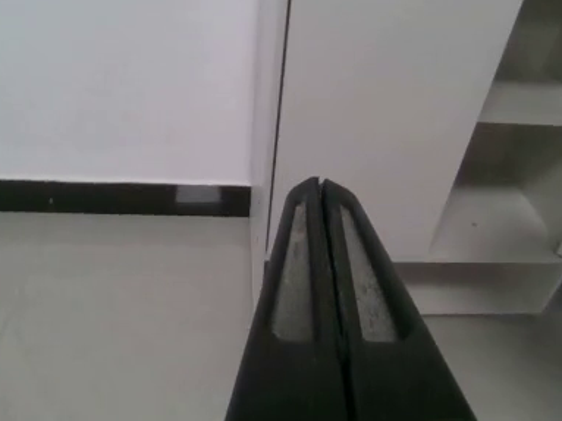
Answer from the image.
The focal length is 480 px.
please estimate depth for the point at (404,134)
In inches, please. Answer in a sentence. In camera coordinates, the point at (404,134) has a depth of 25.8 inches.
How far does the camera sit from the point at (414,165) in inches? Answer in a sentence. As far as I can tell, the point at (414,165) is 27.2 inches from the camera.
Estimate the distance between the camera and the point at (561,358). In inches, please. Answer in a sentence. The distance from the camera to the point at (561,358) is 35.0 inches.
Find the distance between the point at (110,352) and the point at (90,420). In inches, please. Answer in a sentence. The actual distance between the point at (110,352) and the point at (90,420) is close to 4.5 inches.
